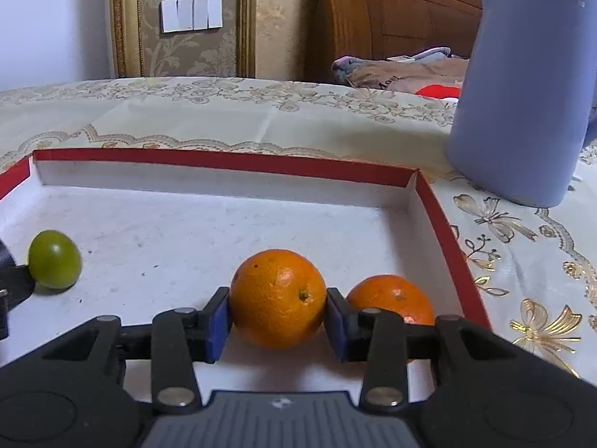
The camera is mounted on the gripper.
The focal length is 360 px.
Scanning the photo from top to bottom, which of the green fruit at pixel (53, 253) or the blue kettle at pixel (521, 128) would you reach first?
the blue kettle
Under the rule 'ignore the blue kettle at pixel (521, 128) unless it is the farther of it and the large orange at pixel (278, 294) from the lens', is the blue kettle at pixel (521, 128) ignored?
no
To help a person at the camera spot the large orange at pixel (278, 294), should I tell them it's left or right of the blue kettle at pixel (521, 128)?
left
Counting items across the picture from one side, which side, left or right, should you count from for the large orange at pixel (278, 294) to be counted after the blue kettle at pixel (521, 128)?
right
